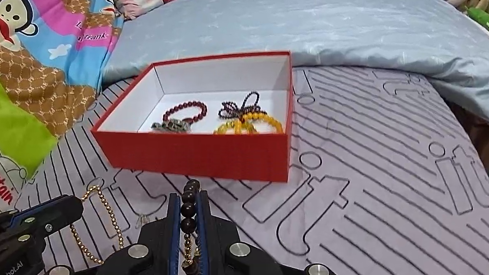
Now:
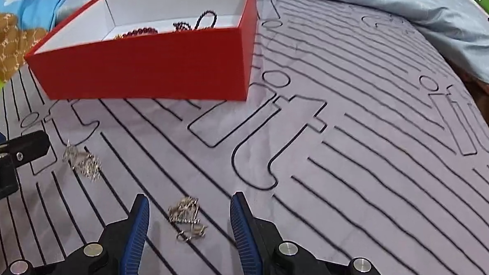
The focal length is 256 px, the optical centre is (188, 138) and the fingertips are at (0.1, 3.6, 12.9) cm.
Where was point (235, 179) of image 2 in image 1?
[279, 248]
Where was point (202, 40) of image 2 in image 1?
[255, 141]
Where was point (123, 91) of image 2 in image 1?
[185, 170]
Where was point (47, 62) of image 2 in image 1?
[112, 140]
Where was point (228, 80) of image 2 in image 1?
[274, 167]
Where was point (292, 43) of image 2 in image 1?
[323, 122]
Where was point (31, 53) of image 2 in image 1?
[95, 129]
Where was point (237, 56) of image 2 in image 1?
[282, 152]
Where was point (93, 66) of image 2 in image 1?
[160, 150]
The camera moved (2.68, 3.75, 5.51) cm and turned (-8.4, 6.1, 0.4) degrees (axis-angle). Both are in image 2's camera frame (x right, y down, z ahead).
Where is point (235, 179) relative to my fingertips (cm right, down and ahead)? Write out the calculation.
Match in image 1: (279, 248)
Lens distortion: too large to triangulate
Depth by eye ≈ 16.0 cm
Right of the camera = (x - centre x) × depth / focal length = (235 - 188) × 16.0 / 256 = 2.9 cm
Down from the camera = (y - centre y) × depth / focal length = (179 - 138) × 16.0 / 256 = 2.6 cm
From the fingertips = (right, down, depth) - fingertips = (2.9, 2.6, 16.0) - (0.1, 3.6, 12.9) = (2.8, -1.0, 3.1) cm
Would the fingertips close on that exact spot? no
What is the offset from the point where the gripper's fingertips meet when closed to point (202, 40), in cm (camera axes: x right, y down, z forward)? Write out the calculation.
Match in image 1: (255, 141)
Lens distortion: too large to triangulate
Depth by eye ≈ 16.6 cm
Right of the camera ≈ 1.0 cm
Down from the camera ≈ -6.8 cm
From the fingertips = (right, down, depth) - fingertips = (1.0, -6.8, 16.6) - (0.1, 3.6, 12.9) = (0.9, -10.4, 3.7) cm
Would the fingertips close on that exact spot? no
